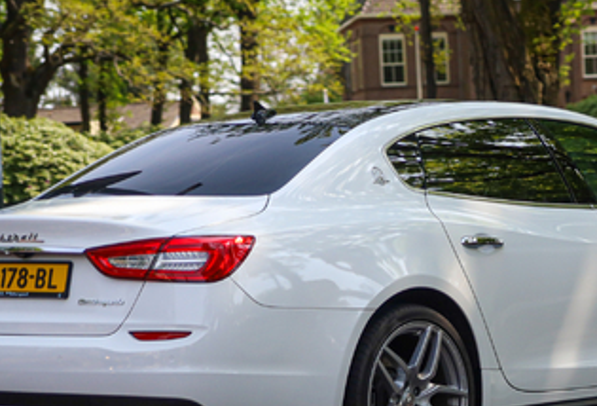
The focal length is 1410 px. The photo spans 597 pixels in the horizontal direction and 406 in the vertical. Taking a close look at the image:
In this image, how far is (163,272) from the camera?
490cm

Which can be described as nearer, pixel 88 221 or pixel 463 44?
pixel 88 221

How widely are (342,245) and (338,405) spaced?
581 millimetres

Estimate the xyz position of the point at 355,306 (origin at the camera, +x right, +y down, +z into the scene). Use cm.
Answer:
(21, 38, 512)

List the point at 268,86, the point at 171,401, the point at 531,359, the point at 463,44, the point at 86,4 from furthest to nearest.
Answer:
the point at 463,44 → the point at 268,86 → the point at 86,4 → the point at 531,359 → the point at 171,401

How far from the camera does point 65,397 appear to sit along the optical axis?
5.00 metres

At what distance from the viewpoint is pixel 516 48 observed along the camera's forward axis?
66.4 ft

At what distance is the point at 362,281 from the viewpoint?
516 centimetres

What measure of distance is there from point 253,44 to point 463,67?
2900cm

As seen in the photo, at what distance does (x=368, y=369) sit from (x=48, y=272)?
1203mm

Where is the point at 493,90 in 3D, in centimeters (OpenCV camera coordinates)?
(282, -164, 2031)

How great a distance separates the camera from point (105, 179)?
5.87 meters

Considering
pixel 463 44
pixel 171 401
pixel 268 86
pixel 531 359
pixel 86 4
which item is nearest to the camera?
pixel 171 401

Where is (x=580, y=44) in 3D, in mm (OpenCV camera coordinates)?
(13725, -7718, 68035)

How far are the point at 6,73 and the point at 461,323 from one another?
29.6 m

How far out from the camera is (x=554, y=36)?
23.4 m

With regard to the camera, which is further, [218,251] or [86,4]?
[86,4]

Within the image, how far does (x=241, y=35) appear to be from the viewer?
1568 inches

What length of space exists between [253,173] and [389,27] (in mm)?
62077

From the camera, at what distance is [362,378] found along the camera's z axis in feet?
16.8

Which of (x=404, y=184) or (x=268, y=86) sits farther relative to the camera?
(x=268, y=86)

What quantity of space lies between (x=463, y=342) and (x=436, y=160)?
789 millimetres

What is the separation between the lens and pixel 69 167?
29547mm
